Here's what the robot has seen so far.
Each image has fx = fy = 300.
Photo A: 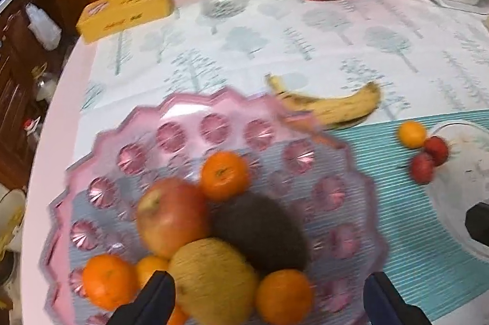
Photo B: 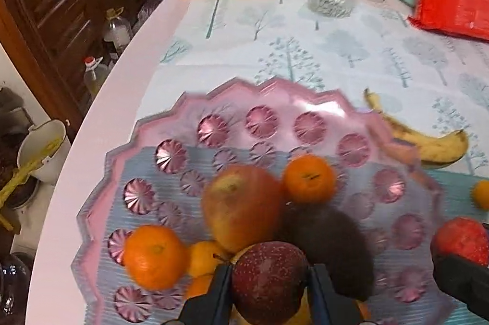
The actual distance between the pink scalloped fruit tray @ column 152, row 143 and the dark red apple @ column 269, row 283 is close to 17.5 cm.
